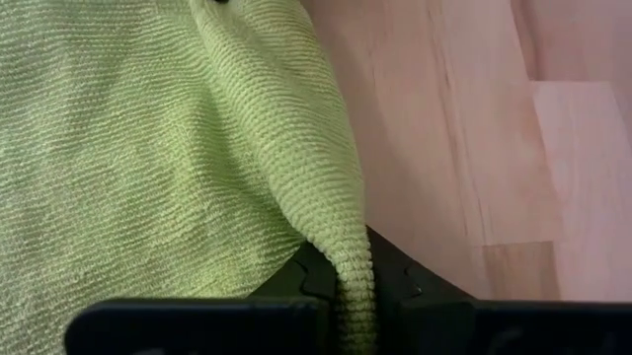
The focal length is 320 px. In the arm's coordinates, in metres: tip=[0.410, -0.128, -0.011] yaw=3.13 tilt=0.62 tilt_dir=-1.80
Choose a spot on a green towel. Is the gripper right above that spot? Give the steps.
Green towel: at (179, 159)
Going straight down, the gripper lands at: (346, 236)
Error right in the picture ~ -0.056 m
Error up in the picture ~ 0.023 m
Picture right, in the arm's axes = (cos(yaw), sin(yaw)) = (cos(3.13), sin(3.13)) = (-1.000, 0.012)
Picture up, in the arm's axes = (-sin(yaw), cos(yaw)) = (-0.012, -1.000)
Move = error right * picture right + error up * picture up = -0.056 * (-1.000, 0.012) + 0.023 * (-0.012, -1.000) = (0.056, -0.024) m
Target = tip + move = (0.410, -0.128) + (0.056, -0.024) = (0.466, -0.152) m
Distance to move = sqrt(0.056**2 + (-0.024)**2) = 0.061 m
Lined up (within 0.02 m)? 0.061 >= 0.02, so no
